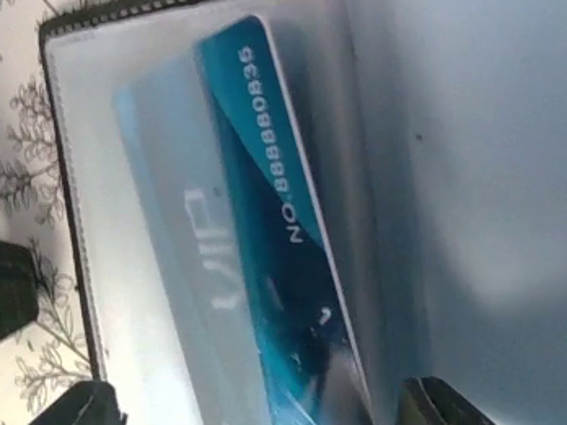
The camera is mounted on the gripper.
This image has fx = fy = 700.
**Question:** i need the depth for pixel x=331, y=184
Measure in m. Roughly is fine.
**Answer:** 0.11 m.

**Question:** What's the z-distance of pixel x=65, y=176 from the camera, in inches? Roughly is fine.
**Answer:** 6 in.

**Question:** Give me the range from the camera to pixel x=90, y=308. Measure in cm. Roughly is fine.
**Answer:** 16 cm.

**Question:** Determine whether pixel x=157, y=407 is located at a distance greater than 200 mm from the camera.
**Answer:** No.

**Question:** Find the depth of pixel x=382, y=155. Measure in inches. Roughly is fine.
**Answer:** 5 in.

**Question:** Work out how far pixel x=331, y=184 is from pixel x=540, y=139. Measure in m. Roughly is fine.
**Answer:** 0.03 m.

